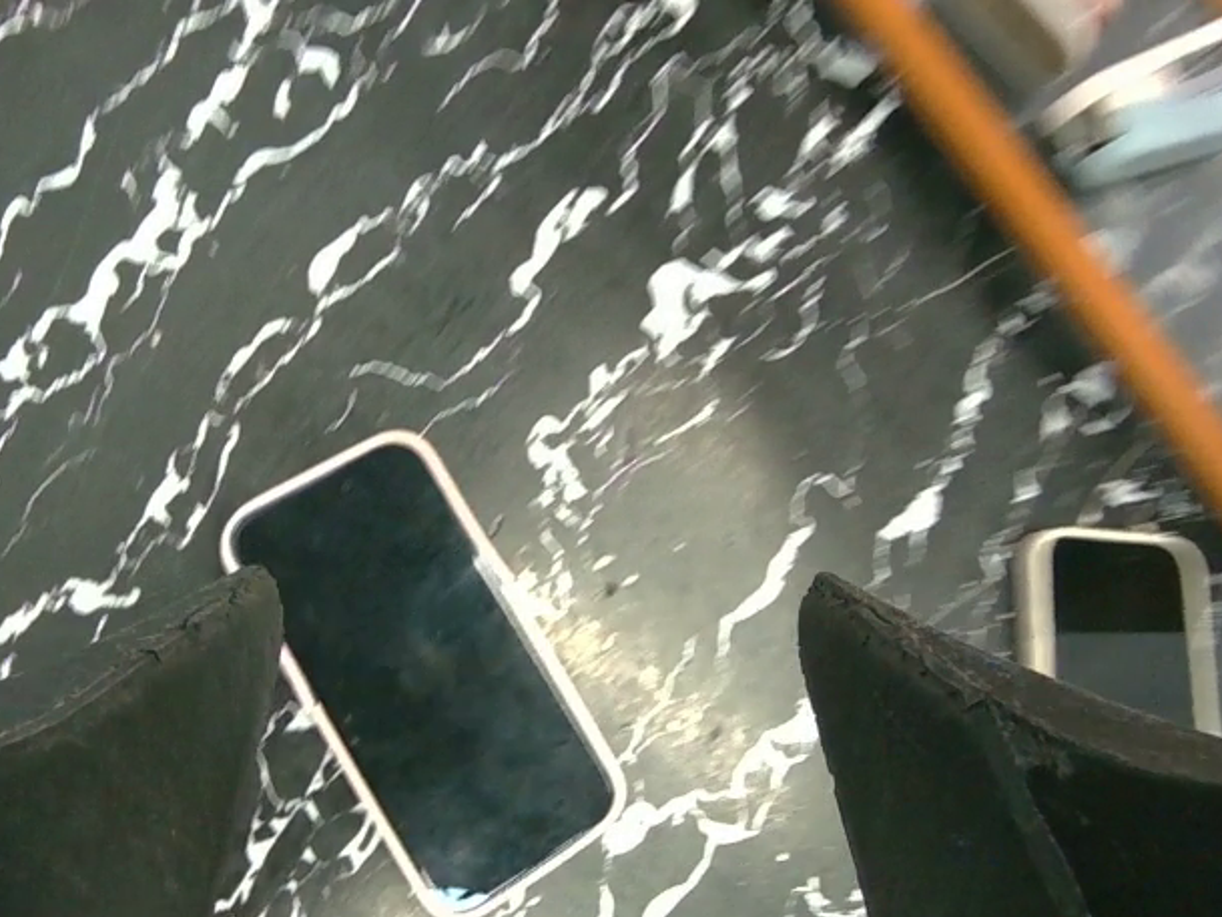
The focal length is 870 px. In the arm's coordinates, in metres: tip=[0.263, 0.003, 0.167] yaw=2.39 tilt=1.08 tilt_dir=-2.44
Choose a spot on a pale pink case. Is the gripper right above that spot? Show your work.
Pale pink case: pixel (418, 673)
Going straight down, the gripper lands at: (450, 625)
Error right in the image ≈ -0.010 m
Error up in the image ≈ -0.015 m
Image right, in the arm's axes = (cos(yaw), sin(yaw)) = (cos(2.39), sin(2.39)) = (-0.731, 0.683)
Image up, in the arm's axes = (-sin(yaw), cos(yaw)) = (-0.683, -0.731)
Move = error right * image right + error up * image up = -0.010 * (-0.731, 0.683) + (-0.015) * (-0.683, -0.731) = (0.018, 0.004) m
Target = tip + move = (0.263, 0.003) + (0.018, 0.004) = (0.281, 0.007) m
Distance to move = sqrt(0.018^2 + 0.004^2) = 0.018 m
Lined up (within 0.02 m)? 0.018 < 0.02, so yes
